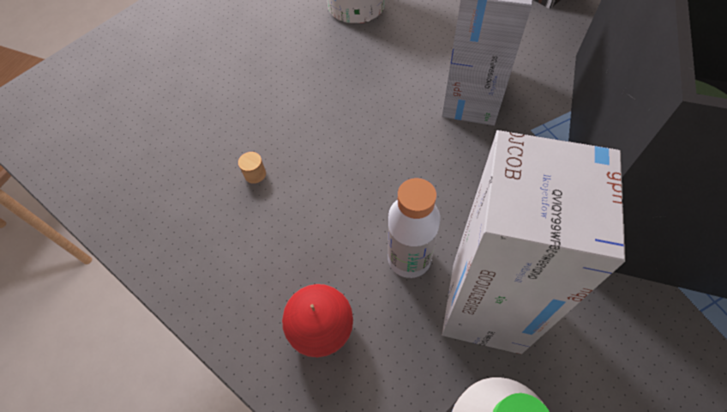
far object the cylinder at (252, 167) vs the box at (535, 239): the cylinder
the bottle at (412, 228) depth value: 36.8 cm
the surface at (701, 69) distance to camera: 55.3 cm
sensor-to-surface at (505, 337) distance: 37.7 cm
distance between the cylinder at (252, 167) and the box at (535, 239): 33.4 cm
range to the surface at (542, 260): 25.1 cm
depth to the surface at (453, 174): 50.7 cm
